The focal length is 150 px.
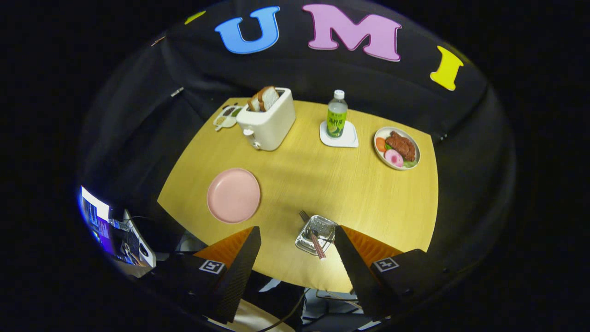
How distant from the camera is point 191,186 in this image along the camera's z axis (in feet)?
1.652

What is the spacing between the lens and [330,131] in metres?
0.492

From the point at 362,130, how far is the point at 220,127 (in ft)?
2.083

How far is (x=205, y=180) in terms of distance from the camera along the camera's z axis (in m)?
0.512

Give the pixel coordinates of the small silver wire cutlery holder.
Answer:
(320, 233)

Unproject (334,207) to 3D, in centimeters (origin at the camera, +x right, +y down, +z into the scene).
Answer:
(10.4, 11.6, 42.0)

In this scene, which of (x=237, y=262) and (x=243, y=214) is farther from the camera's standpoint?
(x=243, y=214)

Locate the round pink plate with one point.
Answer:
(233, 195)

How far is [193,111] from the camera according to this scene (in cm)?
84.9

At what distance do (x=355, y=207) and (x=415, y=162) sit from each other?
0.934 feet

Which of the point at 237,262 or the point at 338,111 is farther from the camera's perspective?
the point at 338,111

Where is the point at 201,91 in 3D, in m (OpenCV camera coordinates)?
(-0.680, -0.651, 0.738)

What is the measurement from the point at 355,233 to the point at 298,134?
1.650 feet

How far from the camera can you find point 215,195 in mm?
461

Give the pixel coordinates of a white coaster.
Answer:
(348,139)

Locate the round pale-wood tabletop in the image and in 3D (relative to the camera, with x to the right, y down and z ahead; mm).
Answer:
(360, 193), at (185, 73, 428)

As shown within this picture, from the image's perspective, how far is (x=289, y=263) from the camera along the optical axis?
35.0 centimetres

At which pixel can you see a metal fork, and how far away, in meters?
[304, 216], 0.418 meters

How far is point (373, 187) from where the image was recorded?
42.9 cm

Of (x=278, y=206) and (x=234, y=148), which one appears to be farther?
(x=234, y=148)

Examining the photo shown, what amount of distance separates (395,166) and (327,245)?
1.143 feet

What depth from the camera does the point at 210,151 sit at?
580 mm
